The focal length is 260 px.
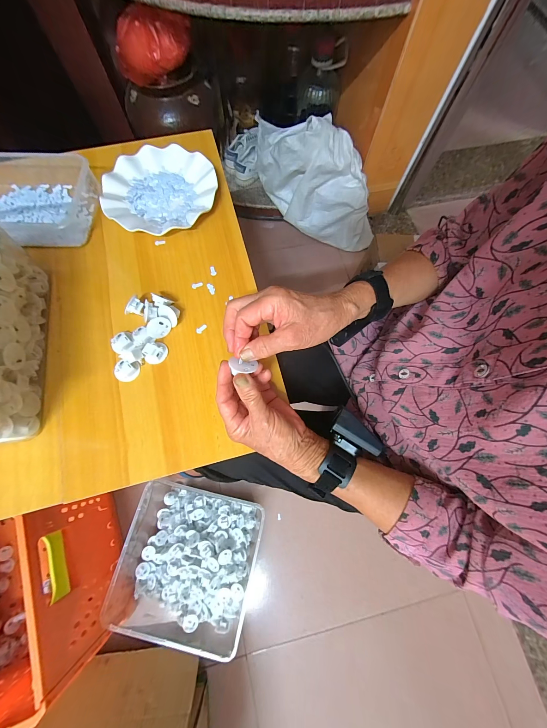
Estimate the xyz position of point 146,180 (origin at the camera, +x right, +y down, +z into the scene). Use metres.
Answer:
(-0.223, -0.322, 0.460)

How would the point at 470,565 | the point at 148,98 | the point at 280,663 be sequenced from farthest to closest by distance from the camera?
the point at 148,98 > the point at 280,663 > the point at 470,565

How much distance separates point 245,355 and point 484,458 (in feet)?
0.78

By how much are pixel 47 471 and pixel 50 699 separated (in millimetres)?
426

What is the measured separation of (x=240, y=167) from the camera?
3.324ft

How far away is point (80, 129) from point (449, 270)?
1362 millimetres

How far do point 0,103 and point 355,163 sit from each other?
46.37 inches

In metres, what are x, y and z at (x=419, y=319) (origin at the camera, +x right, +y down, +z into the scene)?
(0.192, -0.059, 0.347)

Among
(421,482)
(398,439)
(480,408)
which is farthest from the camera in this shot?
(398,439)

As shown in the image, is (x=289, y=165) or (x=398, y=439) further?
(x=289, y=165)

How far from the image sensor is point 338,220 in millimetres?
949

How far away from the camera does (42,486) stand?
322mm

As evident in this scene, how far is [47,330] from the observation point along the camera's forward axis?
0.38 meters

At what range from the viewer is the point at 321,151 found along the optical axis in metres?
0.80

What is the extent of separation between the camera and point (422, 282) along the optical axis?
32.3cm

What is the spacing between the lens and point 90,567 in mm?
614

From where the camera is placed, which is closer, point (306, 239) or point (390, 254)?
point (390, 254)

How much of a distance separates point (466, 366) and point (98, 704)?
36.59 inches

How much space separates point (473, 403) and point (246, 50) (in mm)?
1320

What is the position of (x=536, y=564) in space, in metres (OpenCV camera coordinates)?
(0.202, 0.154, 0.202)

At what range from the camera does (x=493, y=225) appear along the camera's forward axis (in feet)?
0.91

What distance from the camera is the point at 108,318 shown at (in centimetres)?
38.8

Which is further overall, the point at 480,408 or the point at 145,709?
the point at 145,709
